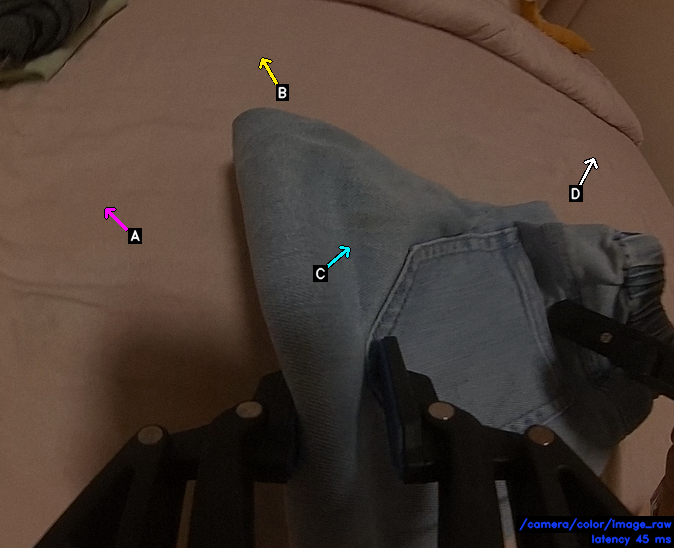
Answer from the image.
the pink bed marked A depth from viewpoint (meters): 0.137
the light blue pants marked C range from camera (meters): 0.120
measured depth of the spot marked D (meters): 0.360
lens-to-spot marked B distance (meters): 0.229
